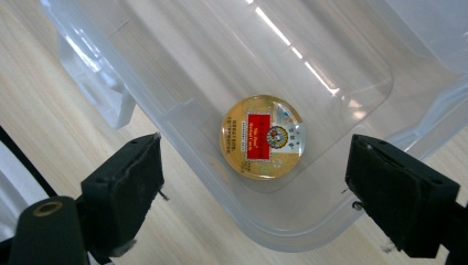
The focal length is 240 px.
**Question:** Grasp planning: width of the round tin? In cm, please. Roughly is fine.
**Answer:** roughly 7 cm

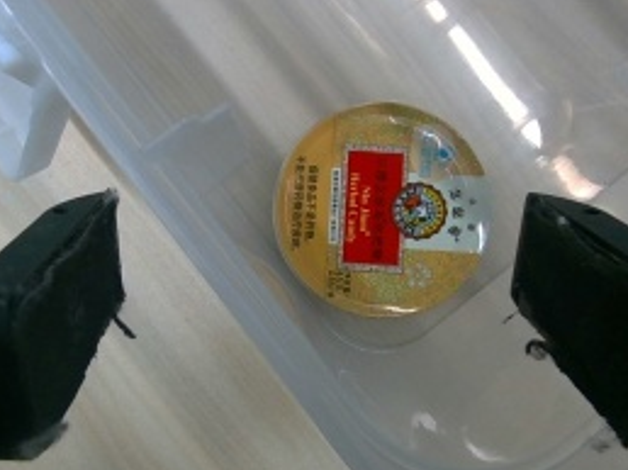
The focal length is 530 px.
**Question:** Grasp planning: width of the round gold tin? In cm, please. Roughly is fine.
**Answer:** roughly 7 cm

